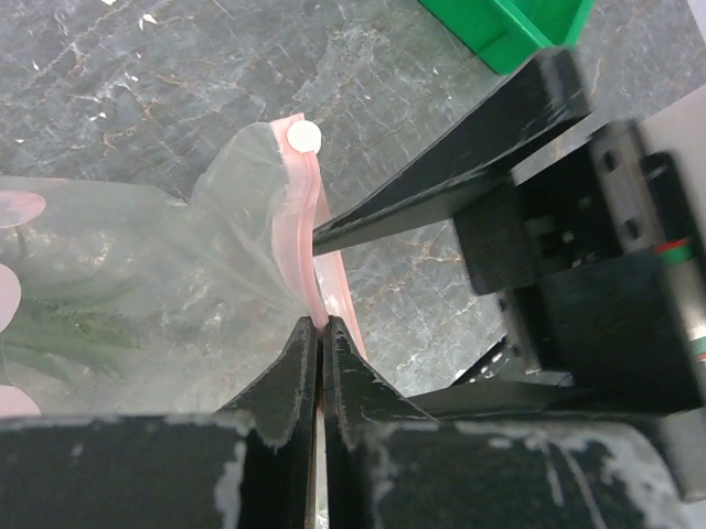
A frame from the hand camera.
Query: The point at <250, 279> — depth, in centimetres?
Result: 30
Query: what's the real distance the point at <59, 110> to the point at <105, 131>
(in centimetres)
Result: 3
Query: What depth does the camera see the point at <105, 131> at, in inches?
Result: 11
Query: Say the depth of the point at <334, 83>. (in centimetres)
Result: 35
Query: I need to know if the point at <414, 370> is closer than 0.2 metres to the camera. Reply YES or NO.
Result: NO
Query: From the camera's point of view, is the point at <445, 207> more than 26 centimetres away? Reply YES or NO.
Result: NO
